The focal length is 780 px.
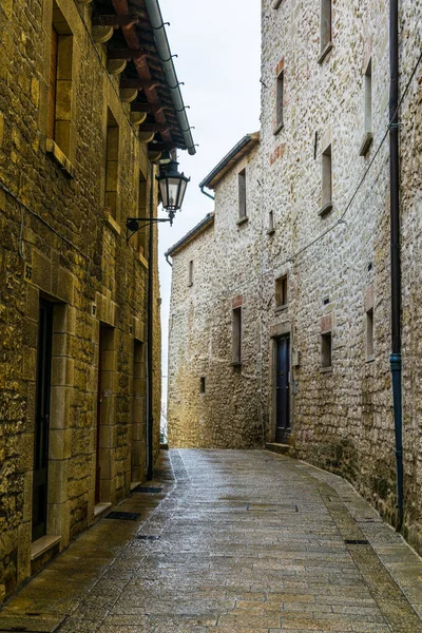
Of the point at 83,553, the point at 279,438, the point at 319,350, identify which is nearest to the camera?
the point at 83,553

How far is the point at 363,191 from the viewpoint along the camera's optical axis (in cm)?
994

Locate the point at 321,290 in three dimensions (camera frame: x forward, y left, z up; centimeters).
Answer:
(1280, -180, 42)

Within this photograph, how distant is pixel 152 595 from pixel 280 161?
1218cm

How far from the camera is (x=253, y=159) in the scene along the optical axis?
1819cm

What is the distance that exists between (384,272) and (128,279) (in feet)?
10.4

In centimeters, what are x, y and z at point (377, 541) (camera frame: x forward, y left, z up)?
(680, -144, -195)

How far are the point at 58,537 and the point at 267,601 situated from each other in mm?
1951

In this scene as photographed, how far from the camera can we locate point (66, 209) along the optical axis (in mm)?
6438

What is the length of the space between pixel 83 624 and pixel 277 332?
38.3 ft

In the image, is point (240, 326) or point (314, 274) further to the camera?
point (240, 326)

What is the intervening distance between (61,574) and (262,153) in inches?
526

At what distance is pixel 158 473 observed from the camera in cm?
1179

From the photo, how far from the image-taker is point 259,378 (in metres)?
17.2

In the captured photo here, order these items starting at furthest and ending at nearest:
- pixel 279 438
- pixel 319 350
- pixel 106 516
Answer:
pixel 279 438 → pixel 319 350 → pixel 106 516

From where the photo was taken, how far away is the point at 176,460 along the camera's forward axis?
13.9 metres

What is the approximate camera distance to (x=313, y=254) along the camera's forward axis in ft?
43.9

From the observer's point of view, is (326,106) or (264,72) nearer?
(326,106)

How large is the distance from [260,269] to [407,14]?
10366 mm

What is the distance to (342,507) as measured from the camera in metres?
8.52

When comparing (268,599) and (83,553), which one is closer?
(268,599)

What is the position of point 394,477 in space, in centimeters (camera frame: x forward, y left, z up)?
(746, -174, -153)

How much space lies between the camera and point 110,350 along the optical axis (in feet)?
28.3
